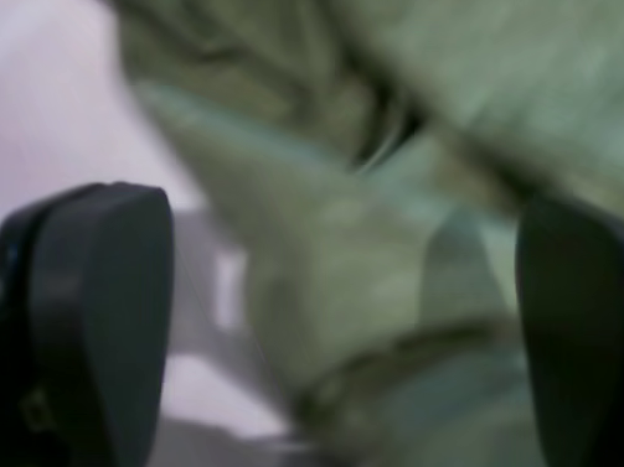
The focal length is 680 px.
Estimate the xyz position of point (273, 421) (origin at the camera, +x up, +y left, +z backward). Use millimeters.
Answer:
(-52, 10, -185)

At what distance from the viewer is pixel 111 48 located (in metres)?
0.181

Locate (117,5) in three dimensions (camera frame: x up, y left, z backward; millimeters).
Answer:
(56, 48, -177)

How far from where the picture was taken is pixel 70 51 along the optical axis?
18.2cm

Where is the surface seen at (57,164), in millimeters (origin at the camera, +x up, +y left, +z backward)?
(18, 67, -184)

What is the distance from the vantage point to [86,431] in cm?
8.0

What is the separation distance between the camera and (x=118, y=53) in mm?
180

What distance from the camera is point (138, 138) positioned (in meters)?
0.182

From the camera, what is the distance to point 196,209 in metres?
0.183

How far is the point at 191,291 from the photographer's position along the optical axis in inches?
7.25

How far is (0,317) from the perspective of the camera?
0.248 feet

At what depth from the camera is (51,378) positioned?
7.7cm
